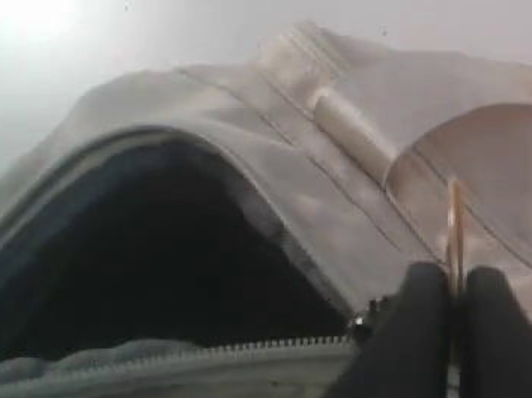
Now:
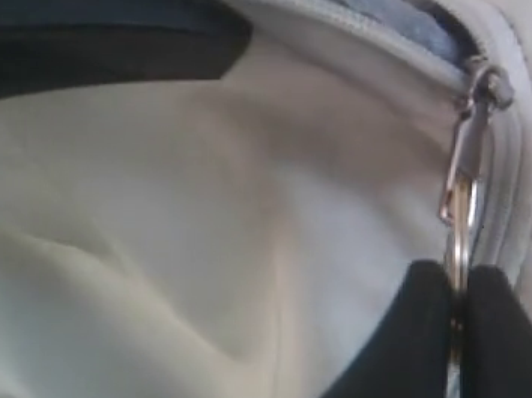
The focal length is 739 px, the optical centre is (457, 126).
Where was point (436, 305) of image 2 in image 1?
on the gripper
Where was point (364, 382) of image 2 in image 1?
on the gripper
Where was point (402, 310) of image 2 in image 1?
on the gripper
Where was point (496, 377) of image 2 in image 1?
on the gripper
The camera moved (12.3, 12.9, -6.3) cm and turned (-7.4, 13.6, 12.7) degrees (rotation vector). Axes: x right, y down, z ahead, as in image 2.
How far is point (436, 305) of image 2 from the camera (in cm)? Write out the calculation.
Same point in image 1: it moves with the camera, so can't triangulate
Estimated depth ≈ 10.0 cm
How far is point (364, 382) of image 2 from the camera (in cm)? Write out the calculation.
Same point in image 1: it moves with the camera, so can't triangulate
Estimated depth ≈ 8.2 cm
